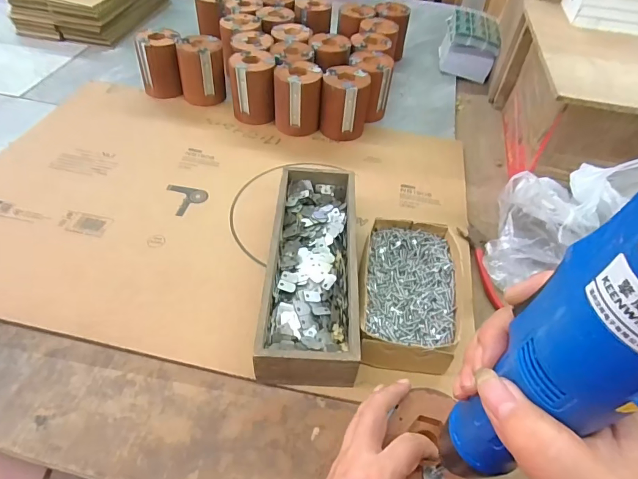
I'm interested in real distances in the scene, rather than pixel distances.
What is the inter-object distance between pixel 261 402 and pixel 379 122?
53.5 centimetres

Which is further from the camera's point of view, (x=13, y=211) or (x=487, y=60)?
(x=487, y=60)

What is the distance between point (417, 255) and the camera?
0.511m

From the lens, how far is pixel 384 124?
0.748 meters

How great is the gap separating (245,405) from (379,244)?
24.1 centimetres

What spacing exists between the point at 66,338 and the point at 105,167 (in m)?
0.285

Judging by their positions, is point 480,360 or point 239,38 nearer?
point 480,360

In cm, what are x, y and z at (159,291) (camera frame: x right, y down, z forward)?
(-19.1, 6.2, 48.7)

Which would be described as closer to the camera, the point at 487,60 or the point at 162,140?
the point at 162,140

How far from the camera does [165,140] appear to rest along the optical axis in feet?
2.234

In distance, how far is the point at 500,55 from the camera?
0.820 metres

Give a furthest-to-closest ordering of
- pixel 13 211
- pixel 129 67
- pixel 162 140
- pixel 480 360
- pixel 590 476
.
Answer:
pixel 129 67, pixel 162 140, pixel 13 211, pixel 480 360, pixel 590 476

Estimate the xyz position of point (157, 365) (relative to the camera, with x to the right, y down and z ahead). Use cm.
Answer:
(-17.3, 13.6, 43.7)

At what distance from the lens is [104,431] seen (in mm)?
392

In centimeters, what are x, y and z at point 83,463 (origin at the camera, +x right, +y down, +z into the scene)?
(-21.5, 20.5, 37.2)

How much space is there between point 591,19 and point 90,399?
32.18 inches

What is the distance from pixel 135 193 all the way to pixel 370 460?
1.606ft

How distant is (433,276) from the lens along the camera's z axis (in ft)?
1.596

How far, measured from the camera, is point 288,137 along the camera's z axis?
27.90 inches

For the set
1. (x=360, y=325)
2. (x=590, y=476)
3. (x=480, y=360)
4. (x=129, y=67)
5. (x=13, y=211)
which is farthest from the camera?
(x=129, y=67)

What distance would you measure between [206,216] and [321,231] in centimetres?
17.0

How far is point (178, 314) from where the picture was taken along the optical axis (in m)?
0.467

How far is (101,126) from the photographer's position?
69.4cm
